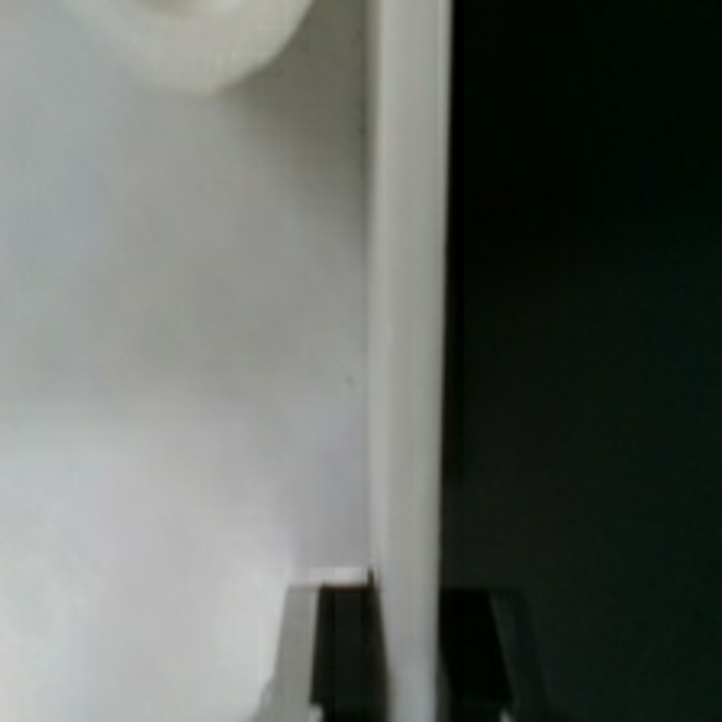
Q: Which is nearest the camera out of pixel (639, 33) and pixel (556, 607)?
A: Pixel (639, 33).
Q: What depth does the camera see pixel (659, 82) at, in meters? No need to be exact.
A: 0.09 metres.
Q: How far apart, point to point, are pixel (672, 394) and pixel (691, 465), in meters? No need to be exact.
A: 0.01 metres.
